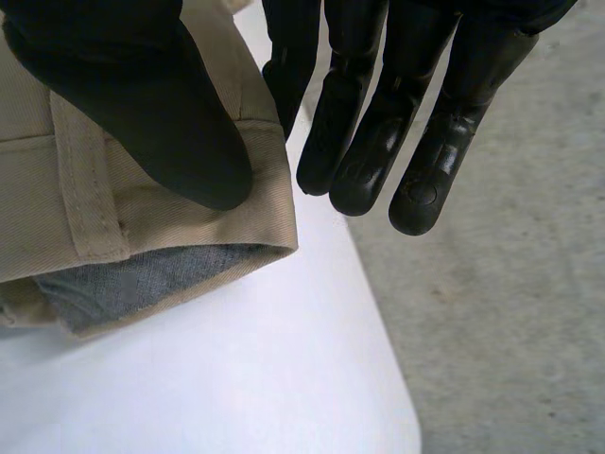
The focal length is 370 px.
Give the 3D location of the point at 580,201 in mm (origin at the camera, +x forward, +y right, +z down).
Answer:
(536, 410, -32)

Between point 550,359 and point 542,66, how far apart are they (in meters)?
0.445

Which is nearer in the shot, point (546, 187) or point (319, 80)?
point (546, 187)

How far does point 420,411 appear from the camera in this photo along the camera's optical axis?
670 mm

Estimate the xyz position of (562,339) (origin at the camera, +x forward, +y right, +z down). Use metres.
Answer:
(0.568, 0.406, 0.178)

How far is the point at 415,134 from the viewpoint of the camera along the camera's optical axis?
2.015 ft

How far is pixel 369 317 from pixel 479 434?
0.906 ft

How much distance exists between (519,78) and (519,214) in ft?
0.666

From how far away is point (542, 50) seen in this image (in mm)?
532

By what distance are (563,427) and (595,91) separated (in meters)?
0.510

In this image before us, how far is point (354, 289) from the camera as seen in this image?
632 mm

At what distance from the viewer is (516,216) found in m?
0.571

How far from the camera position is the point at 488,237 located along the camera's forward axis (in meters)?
0.591

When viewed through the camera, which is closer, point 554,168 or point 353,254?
point 554,168

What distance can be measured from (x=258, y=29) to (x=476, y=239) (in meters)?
0.507

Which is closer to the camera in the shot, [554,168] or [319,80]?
[554,168]

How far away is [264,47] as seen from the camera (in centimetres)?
63.8

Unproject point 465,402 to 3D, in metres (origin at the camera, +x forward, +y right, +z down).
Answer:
(0.636, 0.287, 0.308)

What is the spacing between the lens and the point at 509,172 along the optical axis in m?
0.568

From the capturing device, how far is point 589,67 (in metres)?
0.513

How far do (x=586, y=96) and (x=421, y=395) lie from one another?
1.778 feet
